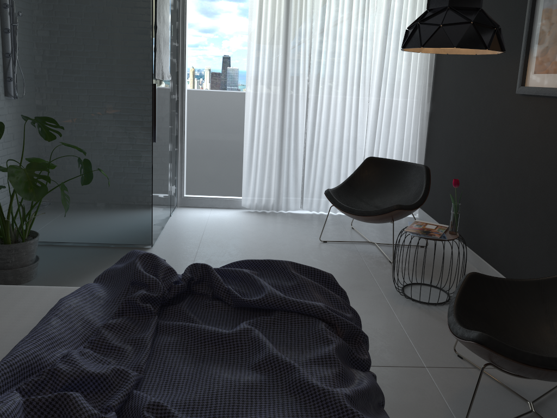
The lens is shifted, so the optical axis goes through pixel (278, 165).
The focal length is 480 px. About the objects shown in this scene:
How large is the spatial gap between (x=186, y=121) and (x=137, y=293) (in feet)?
10.9

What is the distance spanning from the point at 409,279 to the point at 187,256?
5.36 ft

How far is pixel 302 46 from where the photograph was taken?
15.3 ft

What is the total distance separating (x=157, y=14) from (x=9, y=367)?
2.89 metres

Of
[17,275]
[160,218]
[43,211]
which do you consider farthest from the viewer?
[160,218]

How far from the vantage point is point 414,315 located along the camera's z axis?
2.88m

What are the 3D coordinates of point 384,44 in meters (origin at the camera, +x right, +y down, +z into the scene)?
(1.02, -1.17, 4.63)

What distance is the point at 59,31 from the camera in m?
3.44

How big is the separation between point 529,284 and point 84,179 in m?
2.81

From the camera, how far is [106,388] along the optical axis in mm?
1276

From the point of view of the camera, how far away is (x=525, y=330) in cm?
218

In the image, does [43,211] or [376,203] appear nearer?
[43,211]

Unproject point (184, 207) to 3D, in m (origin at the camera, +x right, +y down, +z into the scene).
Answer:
(-0.97, 0.43, 4.93)

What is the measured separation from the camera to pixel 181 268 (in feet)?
11.2

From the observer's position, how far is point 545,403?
214 cm

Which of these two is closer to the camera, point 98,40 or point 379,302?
point 379,302

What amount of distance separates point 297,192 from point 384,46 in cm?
167

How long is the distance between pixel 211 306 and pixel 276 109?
10.5 feet

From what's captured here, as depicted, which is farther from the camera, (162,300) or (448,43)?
(448,43)

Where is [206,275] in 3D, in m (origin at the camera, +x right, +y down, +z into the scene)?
(-0.27, 0.42, 1.83)

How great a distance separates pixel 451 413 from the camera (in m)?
2.04

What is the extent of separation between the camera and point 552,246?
278 centimetres

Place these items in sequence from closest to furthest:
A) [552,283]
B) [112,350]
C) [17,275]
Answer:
[112,350]
[552,283]
[17,275]
